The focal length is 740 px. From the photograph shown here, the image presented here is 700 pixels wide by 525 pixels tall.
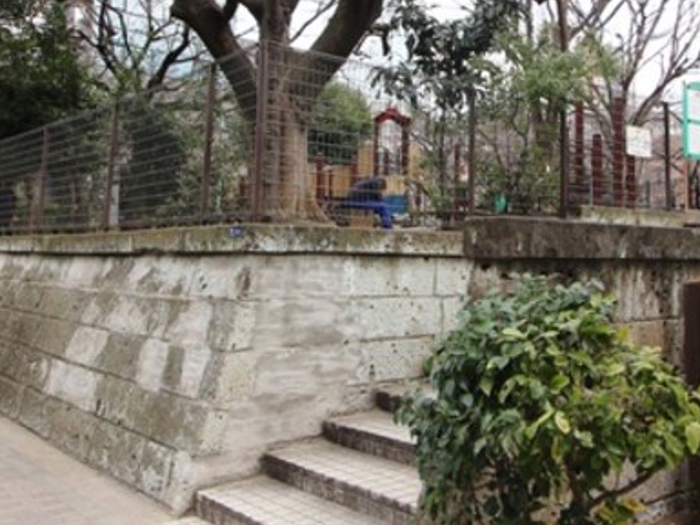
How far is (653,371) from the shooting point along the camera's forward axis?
258 cm

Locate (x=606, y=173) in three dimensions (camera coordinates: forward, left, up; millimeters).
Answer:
(8700, -3141, 1089)

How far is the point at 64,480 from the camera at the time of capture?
5.67m

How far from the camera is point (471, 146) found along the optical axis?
6703 mm

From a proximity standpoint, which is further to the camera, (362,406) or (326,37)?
(326,37)

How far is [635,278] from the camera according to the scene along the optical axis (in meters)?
4.26

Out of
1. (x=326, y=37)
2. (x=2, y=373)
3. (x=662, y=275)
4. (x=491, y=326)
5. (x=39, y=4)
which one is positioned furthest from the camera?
(x=39, y=4)

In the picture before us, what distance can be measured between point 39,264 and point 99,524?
4.34 m

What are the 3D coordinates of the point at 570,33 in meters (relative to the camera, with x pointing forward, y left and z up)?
(14.71, -4.57, 4.74)

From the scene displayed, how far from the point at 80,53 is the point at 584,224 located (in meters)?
11.9

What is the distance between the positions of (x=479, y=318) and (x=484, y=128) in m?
4.65

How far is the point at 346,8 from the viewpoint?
32.7 feet

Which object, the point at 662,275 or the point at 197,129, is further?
the point at 197,129

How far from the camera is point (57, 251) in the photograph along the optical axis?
315 inches

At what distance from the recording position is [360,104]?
20.6 ft

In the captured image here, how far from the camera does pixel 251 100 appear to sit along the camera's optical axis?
5962 mm

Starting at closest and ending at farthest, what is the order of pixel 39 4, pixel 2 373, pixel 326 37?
pixel 2 373 → pixel 326 37 → pixel 39 4

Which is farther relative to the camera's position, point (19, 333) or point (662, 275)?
point (19, 333)

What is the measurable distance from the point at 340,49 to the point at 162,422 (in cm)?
624

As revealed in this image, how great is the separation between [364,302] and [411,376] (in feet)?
2.52

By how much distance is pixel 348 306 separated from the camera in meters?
5.43

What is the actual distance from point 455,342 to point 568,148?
17.8 feet

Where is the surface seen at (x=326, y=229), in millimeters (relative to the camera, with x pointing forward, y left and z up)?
(5260, 143, 236)
